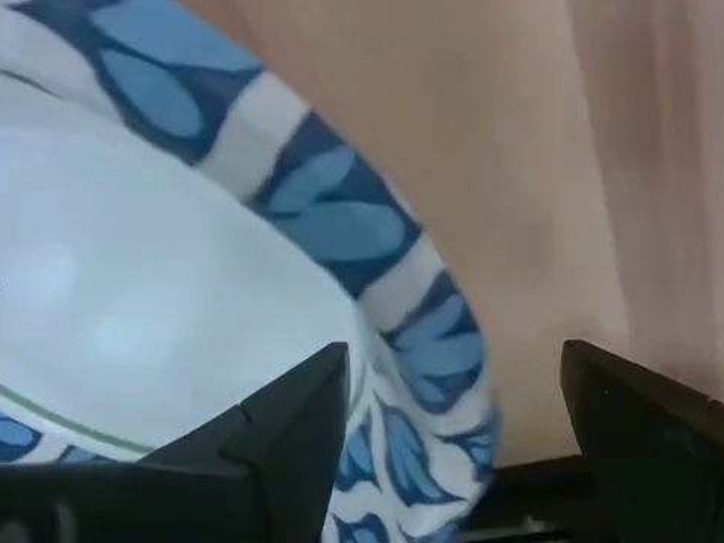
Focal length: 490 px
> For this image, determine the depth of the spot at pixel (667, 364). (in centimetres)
roughly 12.4 cm
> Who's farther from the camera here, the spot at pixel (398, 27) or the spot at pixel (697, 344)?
the spot at pixel (697, 344)
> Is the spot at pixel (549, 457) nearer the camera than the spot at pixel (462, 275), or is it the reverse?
the spot at pixel (462, 275)
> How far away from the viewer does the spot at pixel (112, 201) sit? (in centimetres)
roughly 12.2 cm
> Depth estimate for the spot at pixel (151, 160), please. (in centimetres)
roughly 11.4 cm
